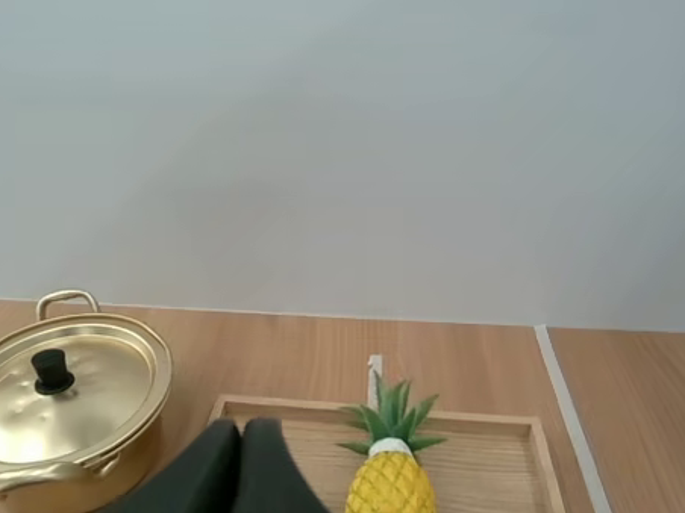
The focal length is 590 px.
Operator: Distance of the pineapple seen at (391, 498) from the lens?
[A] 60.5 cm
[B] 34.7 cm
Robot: B
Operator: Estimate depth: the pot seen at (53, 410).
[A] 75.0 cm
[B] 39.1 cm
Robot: B
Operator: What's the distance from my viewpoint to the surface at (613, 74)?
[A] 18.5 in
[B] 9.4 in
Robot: A
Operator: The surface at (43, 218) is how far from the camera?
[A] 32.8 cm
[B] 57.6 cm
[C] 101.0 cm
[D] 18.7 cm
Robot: B
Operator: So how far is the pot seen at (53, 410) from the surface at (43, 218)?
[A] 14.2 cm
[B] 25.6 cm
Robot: B
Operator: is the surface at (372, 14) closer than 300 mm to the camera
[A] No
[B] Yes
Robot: A
